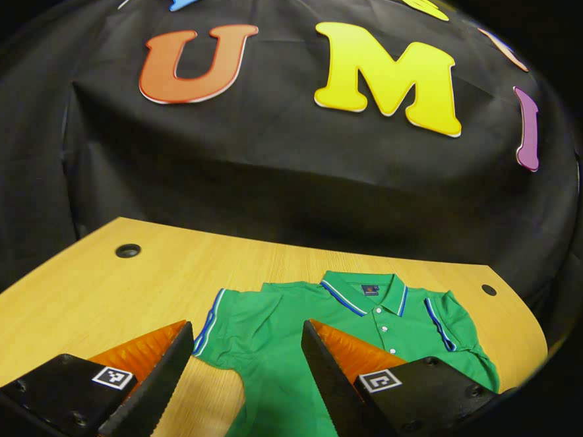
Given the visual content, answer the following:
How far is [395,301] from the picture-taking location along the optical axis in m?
0.32

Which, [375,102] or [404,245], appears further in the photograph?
[404,245]

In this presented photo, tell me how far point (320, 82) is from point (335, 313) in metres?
0.52

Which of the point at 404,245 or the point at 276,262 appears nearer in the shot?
the point at 276,262

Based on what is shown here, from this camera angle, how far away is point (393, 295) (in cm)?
33.7

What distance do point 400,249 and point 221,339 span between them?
0.56m

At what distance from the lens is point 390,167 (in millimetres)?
469

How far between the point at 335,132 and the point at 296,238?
0.31 meters

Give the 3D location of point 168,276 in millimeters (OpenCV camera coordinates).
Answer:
(-205, 117, 305)

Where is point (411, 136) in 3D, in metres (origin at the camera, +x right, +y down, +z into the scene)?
(0.319, -0.226, 0.437)

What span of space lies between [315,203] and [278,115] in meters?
0.25

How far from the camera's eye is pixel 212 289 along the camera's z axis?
0.30 m

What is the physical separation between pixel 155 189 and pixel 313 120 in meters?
0.46

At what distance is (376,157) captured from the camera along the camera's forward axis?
1.505 feet

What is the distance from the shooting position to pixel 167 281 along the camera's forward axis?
29.4 centimetres

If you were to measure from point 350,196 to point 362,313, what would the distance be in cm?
31.2

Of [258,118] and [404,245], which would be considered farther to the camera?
[404,245]

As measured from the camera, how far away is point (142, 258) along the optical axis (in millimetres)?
328

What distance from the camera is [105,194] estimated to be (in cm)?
46.5

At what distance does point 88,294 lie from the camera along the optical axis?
20.2 centimetres

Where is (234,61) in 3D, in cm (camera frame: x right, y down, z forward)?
(-10.5, -41.9, 35.3)
